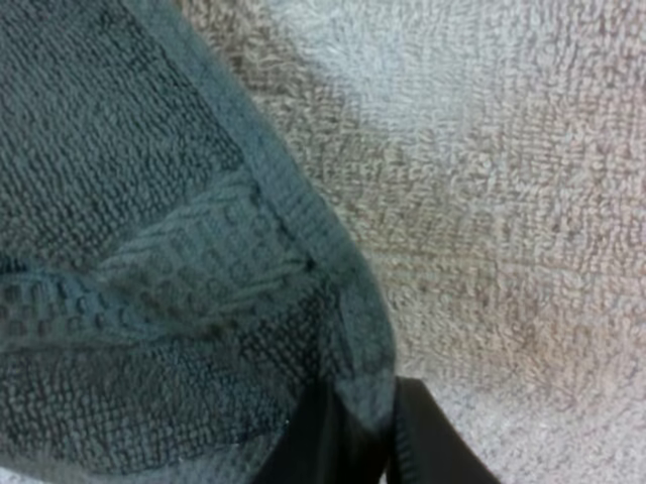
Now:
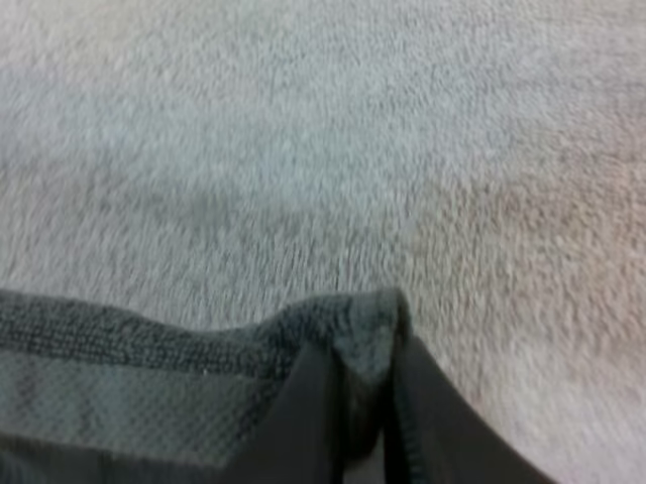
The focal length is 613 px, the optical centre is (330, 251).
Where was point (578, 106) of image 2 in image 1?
out of view
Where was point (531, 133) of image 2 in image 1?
out of view
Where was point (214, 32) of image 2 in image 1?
out of view
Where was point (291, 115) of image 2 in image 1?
out of view
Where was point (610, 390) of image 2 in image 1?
out of view
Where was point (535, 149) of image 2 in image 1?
out of view
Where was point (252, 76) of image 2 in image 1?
out of view
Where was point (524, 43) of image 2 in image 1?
out of view
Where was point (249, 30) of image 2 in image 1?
out of view
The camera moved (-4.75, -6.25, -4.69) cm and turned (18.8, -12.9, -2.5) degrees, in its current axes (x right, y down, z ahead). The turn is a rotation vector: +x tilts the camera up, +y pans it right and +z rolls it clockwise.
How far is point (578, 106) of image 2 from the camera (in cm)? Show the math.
In image 1: out of view, so can't triangulate
Estimated depth ≈ 18.7 cm
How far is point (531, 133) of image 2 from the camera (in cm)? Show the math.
In image 1: out of view, so can't triangulate
Estimated depth ≈ 19.2 cm
